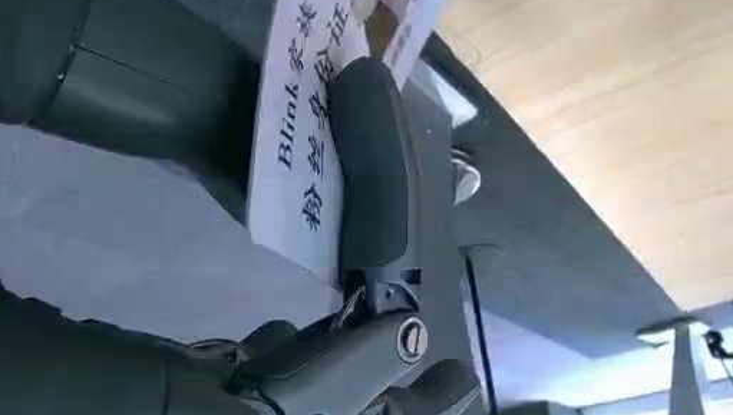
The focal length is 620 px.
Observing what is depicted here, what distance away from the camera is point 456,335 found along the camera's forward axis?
1.183m

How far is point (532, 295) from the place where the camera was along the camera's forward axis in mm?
2699

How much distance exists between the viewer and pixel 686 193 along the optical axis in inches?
12.84

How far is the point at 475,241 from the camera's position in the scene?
2.171m

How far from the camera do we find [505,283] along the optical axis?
2556 mm

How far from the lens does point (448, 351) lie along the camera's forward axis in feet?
3.752

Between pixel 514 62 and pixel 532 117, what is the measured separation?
0.036 m

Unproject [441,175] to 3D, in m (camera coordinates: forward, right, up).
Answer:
(1.326, 0.157, 0.066)

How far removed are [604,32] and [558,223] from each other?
6.443 ft

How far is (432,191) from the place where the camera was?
128.5 centimetres

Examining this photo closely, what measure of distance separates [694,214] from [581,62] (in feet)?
0.555

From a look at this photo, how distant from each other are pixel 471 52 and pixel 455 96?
120.4 cm

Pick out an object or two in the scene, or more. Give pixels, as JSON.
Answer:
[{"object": "white printed card", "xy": [347, 15]}]

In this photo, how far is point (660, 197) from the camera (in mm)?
328

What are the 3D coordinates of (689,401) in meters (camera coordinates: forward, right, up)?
(2.978, 1.555, -0.936)
